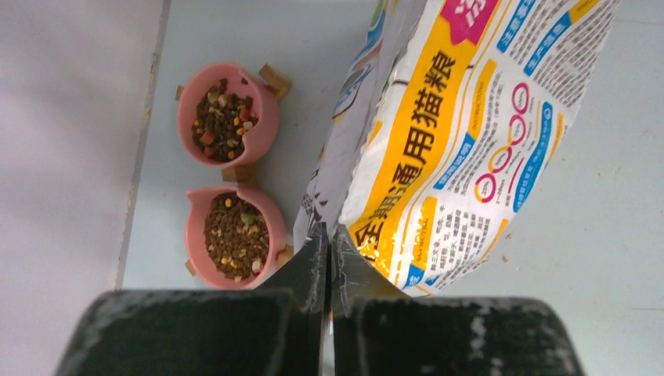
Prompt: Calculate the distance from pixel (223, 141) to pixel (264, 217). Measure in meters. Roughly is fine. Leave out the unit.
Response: 0.11

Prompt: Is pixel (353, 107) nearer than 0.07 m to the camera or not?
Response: no

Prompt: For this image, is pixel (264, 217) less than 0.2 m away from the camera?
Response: no

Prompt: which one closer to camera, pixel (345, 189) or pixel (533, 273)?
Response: pixel (345, 189)

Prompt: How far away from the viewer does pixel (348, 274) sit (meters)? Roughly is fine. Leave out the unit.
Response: 0.09

